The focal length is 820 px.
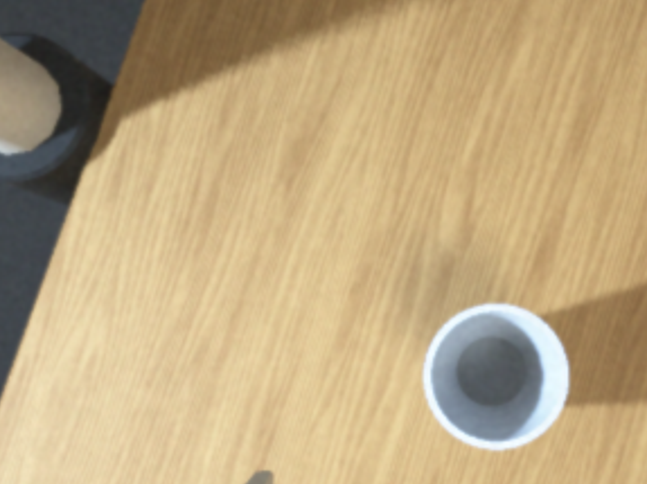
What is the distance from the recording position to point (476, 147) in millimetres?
484

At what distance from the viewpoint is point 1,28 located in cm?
155.0

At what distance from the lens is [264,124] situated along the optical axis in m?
0.509

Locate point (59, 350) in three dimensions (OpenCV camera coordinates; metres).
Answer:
(-0.156, 0.066, 0.513)

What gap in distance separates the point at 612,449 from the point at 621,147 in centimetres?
17.7

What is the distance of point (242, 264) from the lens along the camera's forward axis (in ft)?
1.640

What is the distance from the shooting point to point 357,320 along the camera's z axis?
1.584 ft

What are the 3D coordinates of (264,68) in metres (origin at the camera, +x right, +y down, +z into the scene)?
(-0.033, -0.104, 0.514)

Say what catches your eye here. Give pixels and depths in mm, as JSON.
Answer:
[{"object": "cup", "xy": [497, 377], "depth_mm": 459}]

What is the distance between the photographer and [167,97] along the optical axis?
1.714 feet

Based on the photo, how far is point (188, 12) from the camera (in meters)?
0.528

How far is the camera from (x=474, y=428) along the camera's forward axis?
38.4cm
